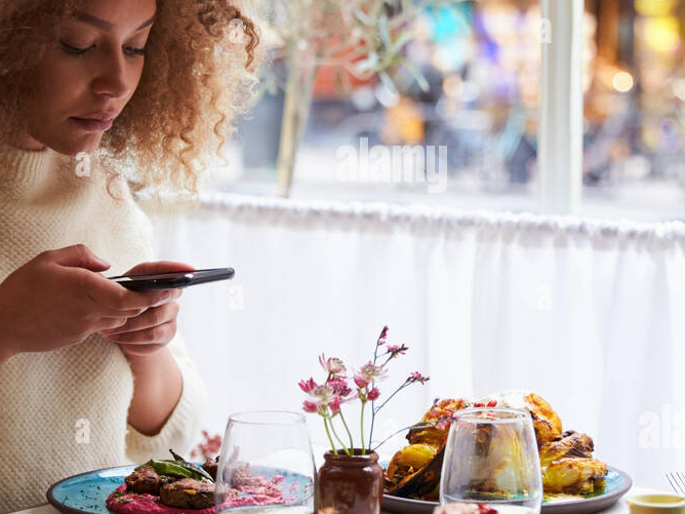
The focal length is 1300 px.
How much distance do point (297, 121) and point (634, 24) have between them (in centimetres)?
100

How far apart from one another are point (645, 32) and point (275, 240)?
1.23 m

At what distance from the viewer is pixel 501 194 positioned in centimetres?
344

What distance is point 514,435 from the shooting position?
4.47 feet

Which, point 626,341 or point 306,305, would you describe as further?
point 306,305

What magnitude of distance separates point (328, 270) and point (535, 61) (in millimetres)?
738

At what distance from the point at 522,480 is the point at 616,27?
248 centimetres

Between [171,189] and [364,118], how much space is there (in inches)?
59.9

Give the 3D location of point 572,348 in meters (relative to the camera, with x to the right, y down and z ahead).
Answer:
(0.51, 0.20, 2.87)

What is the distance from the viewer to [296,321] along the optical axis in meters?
3.34

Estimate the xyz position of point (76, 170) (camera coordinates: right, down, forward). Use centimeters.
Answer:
(-39, -13, 191)

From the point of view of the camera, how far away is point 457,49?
11.7 ft

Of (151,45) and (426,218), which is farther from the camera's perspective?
(426,218)

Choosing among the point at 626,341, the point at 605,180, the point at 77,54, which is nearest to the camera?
the point at 77,54

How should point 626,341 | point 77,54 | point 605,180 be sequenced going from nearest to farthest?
point 77,54 < point 626,341 < point 605,180

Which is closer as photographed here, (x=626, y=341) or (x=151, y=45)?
(x=151, y=45)

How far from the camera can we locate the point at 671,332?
107 inches

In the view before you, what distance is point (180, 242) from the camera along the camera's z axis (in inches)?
141

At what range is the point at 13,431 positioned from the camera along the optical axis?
67.7 inches

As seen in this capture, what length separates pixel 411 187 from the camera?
11.6 feet

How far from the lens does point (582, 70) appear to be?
10.4 ft

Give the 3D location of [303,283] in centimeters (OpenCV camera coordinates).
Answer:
(-10, 7, 334)

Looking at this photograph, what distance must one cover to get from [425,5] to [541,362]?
42.9 inches
